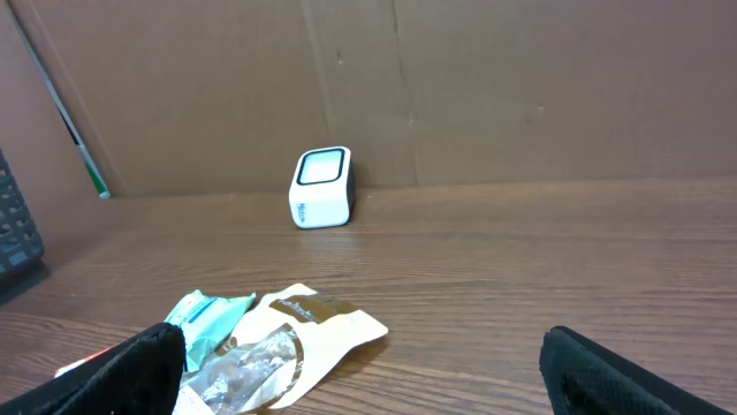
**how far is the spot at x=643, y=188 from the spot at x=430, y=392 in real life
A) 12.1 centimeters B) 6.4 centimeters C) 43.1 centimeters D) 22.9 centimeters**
C

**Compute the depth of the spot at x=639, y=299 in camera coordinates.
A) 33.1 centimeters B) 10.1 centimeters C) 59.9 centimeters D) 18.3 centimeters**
A

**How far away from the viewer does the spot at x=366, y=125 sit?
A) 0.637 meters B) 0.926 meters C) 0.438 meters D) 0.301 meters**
A

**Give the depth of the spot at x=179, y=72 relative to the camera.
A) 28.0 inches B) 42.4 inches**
A

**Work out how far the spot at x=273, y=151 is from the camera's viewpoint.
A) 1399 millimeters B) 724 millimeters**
B

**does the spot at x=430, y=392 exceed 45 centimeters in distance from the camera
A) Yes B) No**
B

